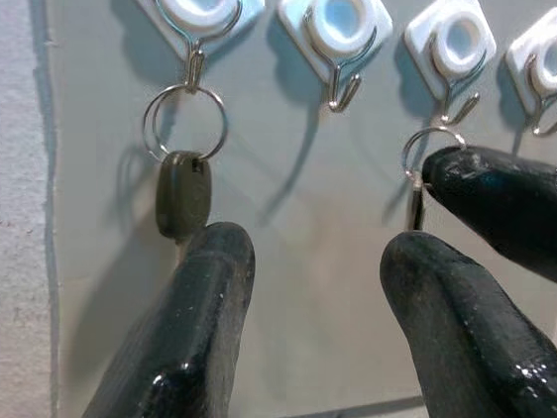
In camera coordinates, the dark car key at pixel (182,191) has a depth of 14 cm.
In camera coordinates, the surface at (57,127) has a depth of 14 cm.
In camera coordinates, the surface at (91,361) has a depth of 17 cm.
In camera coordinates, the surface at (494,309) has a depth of 7 cm.
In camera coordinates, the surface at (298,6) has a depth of 15 cm.
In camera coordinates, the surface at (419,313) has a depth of 8 cm.
